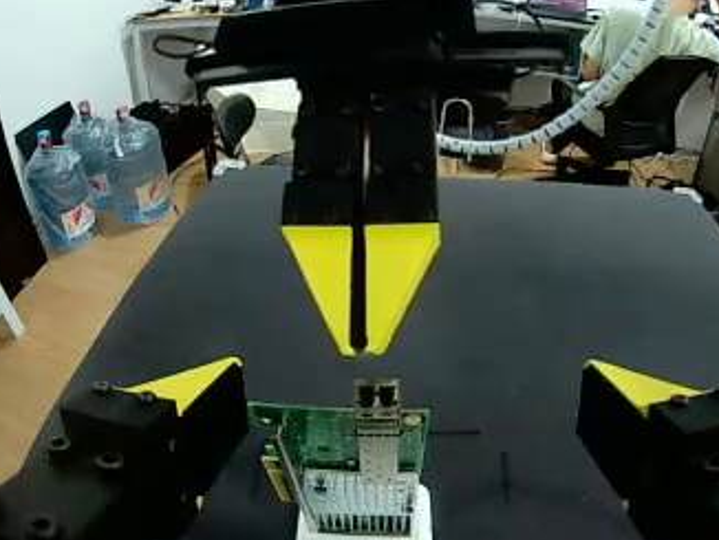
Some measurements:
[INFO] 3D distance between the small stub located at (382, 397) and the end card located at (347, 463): 4 centimeters
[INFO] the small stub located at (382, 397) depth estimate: 16 centimeters
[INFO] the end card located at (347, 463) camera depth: 18 centimeters
